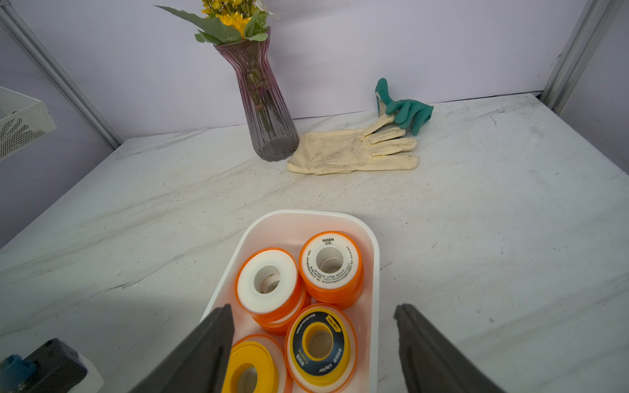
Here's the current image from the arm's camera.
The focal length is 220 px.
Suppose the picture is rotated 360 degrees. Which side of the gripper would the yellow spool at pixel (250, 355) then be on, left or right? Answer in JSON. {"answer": "left"}
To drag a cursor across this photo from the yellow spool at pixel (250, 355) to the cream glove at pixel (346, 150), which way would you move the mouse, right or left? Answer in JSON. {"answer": "right"}
